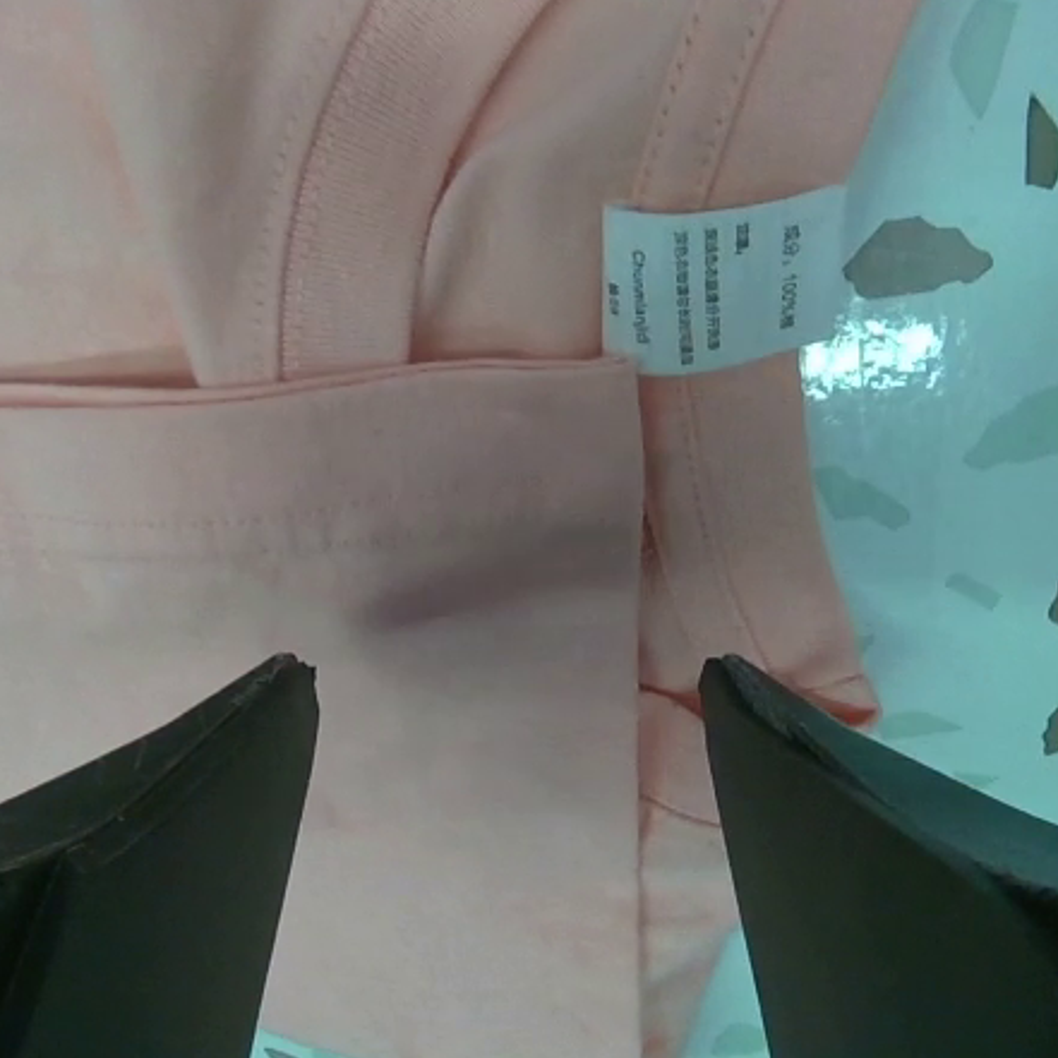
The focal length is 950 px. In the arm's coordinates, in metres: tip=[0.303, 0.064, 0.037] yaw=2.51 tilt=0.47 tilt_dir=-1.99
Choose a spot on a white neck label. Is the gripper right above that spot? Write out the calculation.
White neck label: at (723, 281)
Going straight down, the gripper lands at: (519, 612)
Error right in the image ~ 0.030 m
Error up in the image ~ 0.059 m
Image right, in the arm's axes = (cos(yaw), sin(yaw)) = (cos(2.51), sin(2.51)) = (-0.807, 0.590)
Image up, in the arm's axes = (-sin(yaw), cos(yaw)) = (-0.590, -0.807)
Move = error right * image right + error up * image up = 0.030 * (-0.807, 0.590) + 0.059 * (-0.590, -0.807) = (-0.059, -0.030) m
Target = tip + move = (0.303, 0.064) + (-0.059, -0.030) = (0.244, 0.034) m
Length of the move = sqrt((-0.059)**2 + (-0.030)**2) = 0.066 m
Lined up (within 0.02 m)? 0.066 >= 0.02, so no
